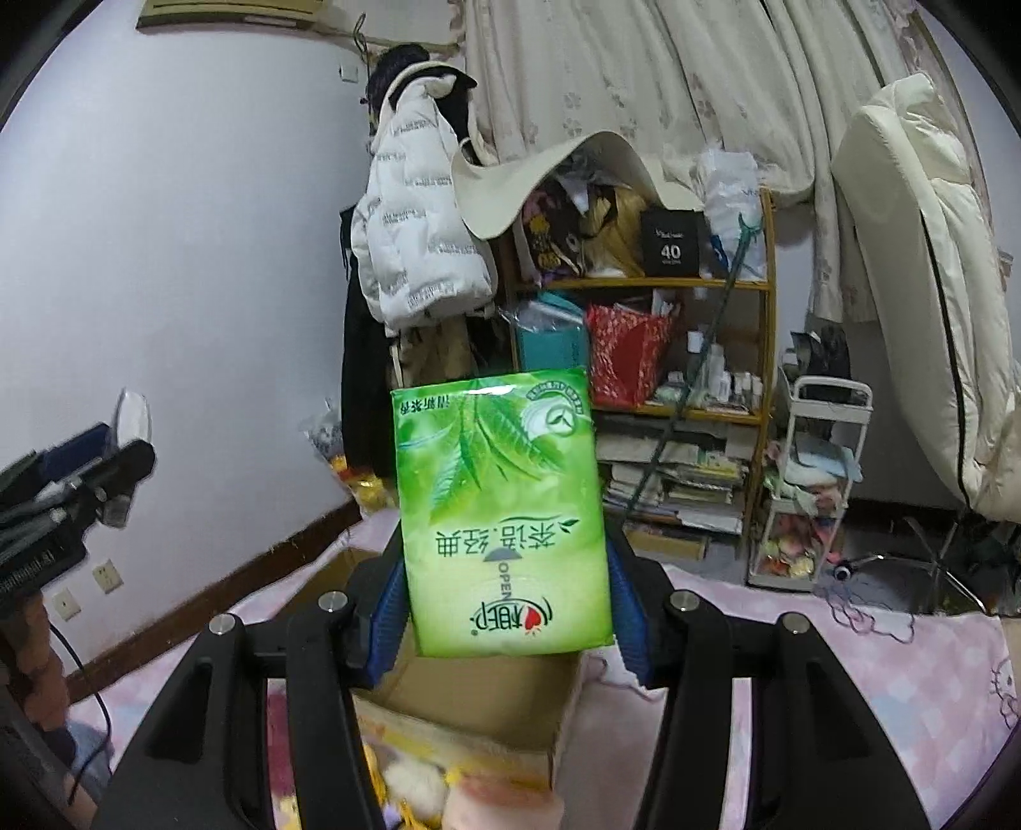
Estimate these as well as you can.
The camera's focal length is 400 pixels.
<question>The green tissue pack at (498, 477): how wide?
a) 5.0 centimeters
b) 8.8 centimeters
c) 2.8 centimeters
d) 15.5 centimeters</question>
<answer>a</answer>
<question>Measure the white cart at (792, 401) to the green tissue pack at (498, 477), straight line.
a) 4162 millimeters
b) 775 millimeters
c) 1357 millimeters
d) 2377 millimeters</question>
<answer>b</answer>
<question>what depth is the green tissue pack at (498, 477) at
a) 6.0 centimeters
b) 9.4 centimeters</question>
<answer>b</answer>
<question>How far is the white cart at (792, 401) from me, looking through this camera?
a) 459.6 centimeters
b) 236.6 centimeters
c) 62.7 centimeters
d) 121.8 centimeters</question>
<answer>c</answer>
